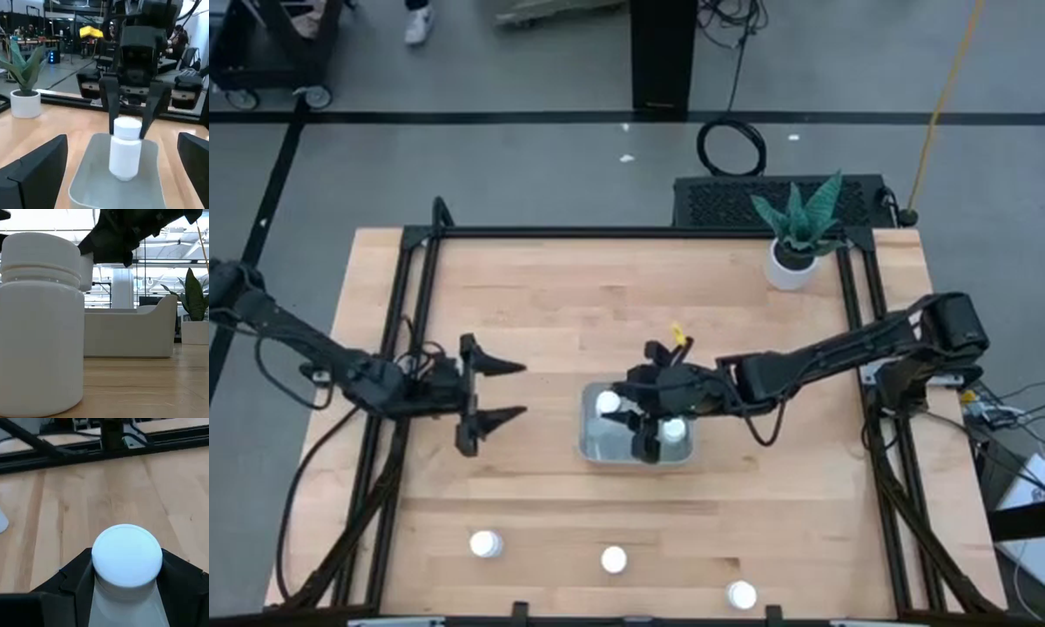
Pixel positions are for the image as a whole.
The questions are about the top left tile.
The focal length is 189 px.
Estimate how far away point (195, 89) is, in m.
0.259
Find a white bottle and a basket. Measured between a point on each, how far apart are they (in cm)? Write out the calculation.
White bottle: at (125, 147), depth ≈ 22.8 cm
Basket: at (91, 180), depth ≈ 38.2 cm
Offset in the image plane ≈ 11.3 cm
Depth offset = 38.2 - 22.8 = 15.4 cm
Total distance = √(offset in the image plane² + depth offset²) = √(11.3² + 15.4²) = 19.1 cm
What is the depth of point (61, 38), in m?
4.985
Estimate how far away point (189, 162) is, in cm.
9.4
